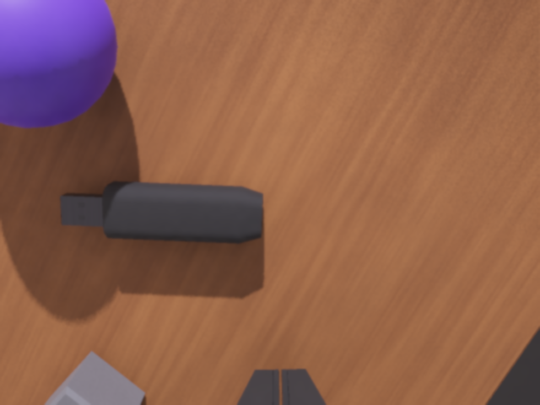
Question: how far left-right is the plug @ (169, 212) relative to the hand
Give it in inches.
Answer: 1.2 in to the left

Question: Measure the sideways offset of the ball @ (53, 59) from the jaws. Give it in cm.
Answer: 4.7 cm to the left

